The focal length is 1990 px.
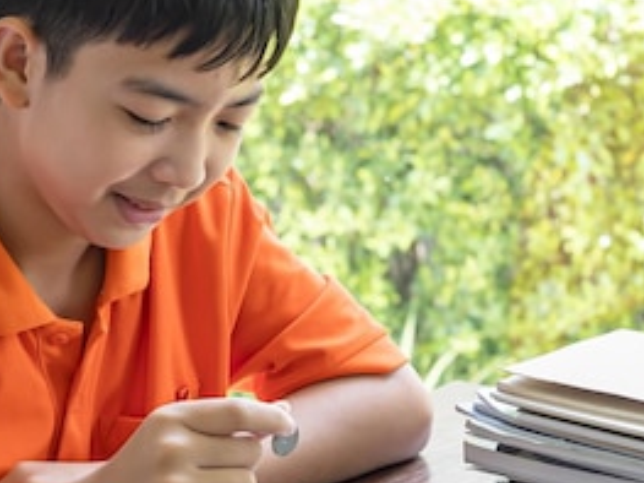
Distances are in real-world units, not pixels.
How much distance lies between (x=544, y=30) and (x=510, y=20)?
4 centimetres

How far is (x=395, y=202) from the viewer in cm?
252

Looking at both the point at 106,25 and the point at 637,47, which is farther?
the point at 637,47

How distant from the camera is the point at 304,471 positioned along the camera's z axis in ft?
5.21

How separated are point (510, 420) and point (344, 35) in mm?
968

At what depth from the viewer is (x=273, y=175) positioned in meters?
2.55

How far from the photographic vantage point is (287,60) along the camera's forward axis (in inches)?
98.2

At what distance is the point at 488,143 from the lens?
8.10 ft

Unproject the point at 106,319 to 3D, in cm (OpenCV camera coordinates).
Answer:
(-18, 6, 162)

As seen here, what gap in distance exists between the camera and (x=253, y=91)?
155cm

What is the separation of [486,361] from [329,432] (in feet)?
3.05

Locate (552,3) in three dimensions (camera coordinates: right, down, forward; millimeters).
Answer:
(266, -276, 2361)

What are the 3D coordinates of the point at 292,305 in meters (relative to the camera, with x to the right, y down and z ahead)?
(-0.03, 0.06, 1.75)

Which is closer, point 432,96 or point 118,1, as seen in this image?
point 118,1

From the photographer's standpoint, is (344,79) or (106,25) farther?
(344,79)

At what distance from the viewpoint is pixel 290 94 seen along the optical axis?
2.52 metres

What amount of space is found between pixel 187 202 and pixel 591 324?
0.95 metres

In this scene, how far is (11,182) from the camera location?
1595 mm

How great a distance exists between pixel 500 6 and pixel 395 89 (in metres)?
0.18

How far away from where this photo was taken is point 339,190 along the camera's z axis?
2536 millimetres

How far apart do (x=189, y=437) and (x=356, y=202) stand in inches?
49.5
